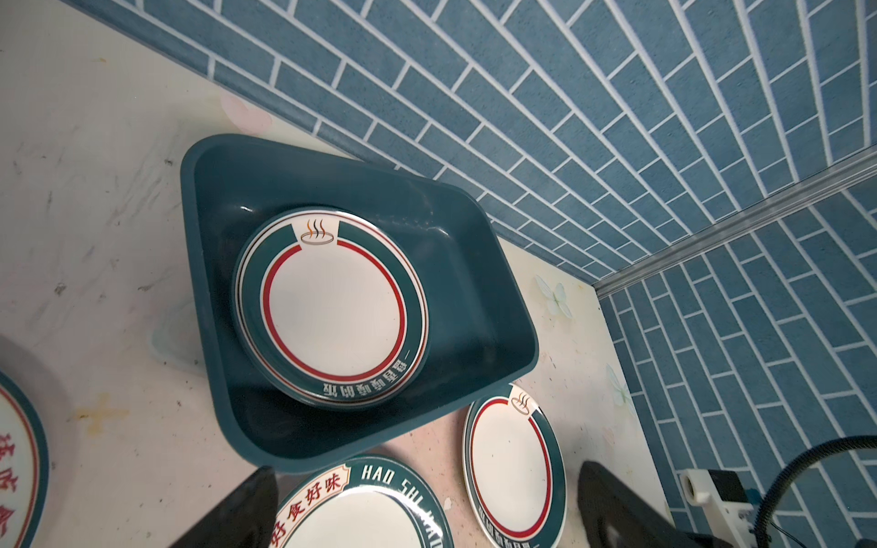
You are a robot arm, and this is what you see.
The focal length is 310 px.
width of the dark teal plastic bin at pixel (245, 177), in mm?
The dark teal plastic bin at pixel (245, 177): about 251 millimeters.
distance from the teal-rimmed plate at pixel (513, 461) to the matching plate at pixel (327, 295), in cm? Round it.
~30 centimeters
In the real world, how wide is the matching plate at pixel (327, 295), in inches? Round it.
Best guess: 7 inches.
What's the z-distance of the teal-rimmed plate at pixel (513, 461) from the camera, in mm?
Approximately 386 millimeters.
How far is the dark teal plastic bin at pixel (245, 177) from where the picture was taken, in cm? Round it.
27 centimeters from the camera.
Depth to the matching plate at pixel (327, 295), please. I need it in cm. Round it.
31 centimeters.
